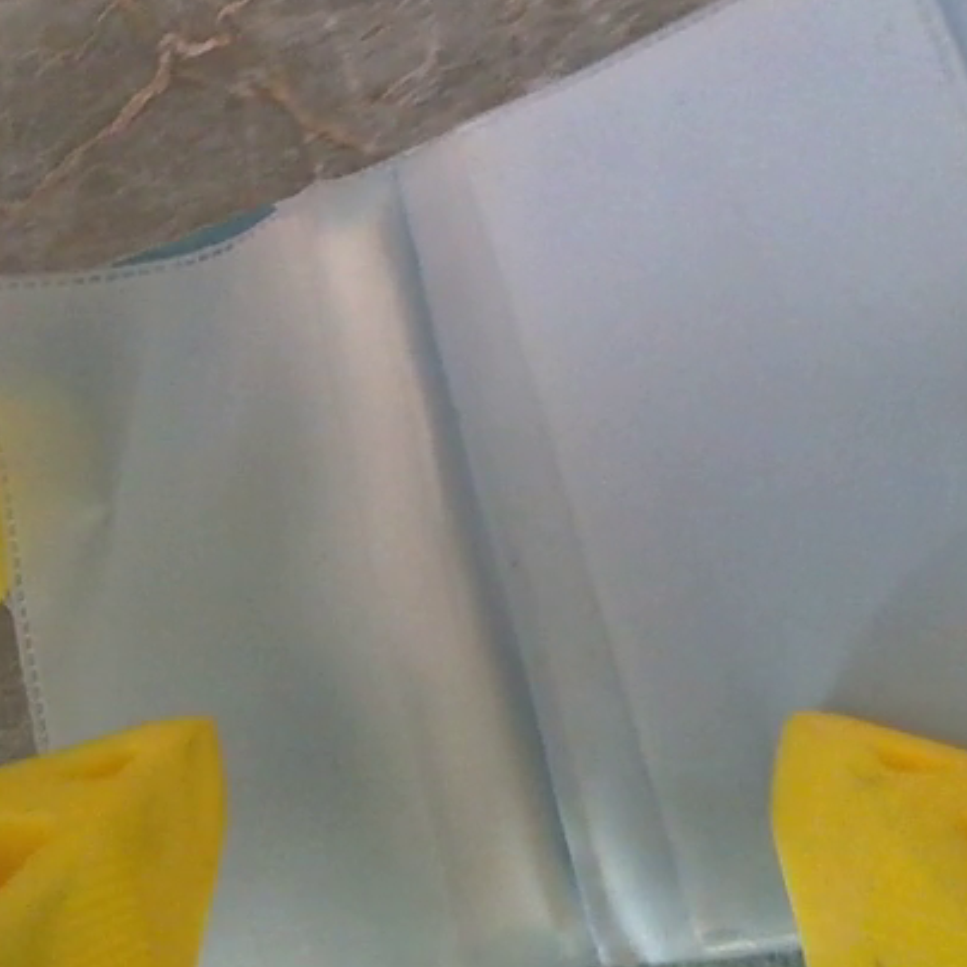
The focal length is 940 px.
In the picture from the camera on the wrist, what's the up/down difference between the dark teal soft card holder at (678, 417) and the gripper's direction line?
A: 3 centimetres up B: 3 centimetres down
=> A
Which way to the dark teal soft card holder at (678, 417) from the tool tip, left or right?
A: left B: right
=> B
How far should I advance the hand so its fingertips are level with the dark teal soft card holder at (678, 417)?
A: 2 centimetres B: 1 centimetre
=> A
